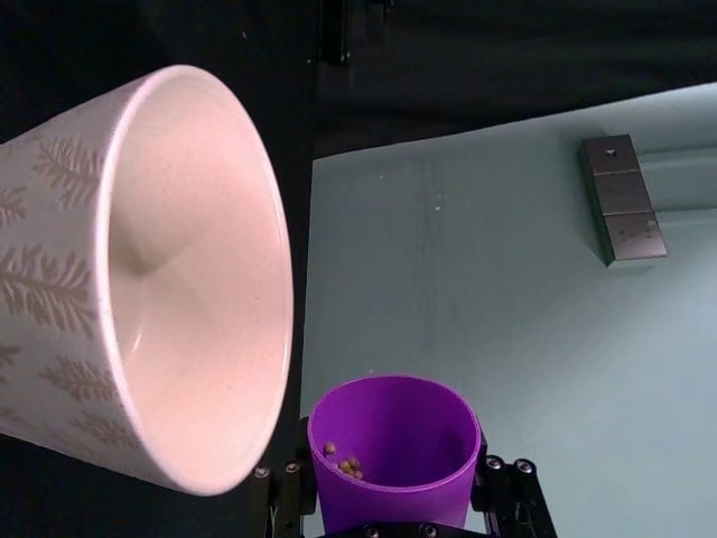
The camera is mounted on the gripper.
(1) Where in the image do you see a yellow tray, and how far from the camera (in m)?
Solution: I can't tell, because I don't see any yellow tray.
(2) Find any cup. Give the pixel, then the depth in m.
Solution: (393, 453), 0.16 meters
(3) If I drew a straight line from the surface at (539, 349) to the surface at (448, 425), how long would it be in m? Round it. Reply in plain English.
Solution: Roughly 0.65 meters in a straight line.
